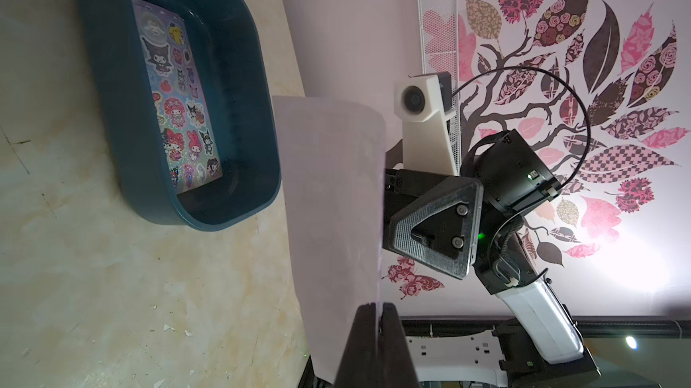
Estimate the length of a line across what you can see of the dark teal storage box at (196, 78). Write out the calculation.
Physical size ≈ 16.8 cm
Edge pixels: (101, 99), (263, 64)
Size in the image = √((263 − 101)² + (99 − 64)²) = 166 px
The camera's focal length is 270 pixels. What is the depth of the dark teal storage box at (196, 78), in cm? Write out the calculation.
Depth = focal length × physical size / size in the image = 270 × 16.8 / 166 = 27.3 cm
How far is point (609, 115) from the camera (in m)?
0.608
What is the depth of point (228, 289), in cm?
33.2
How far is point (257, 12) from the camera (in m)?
0.461
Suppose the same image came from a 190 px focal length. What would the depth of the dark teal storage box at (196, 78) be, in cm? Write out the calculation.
Depth = focal length × physical size / size in the image = 190 × 16.8 / 166 = 19.2 cm
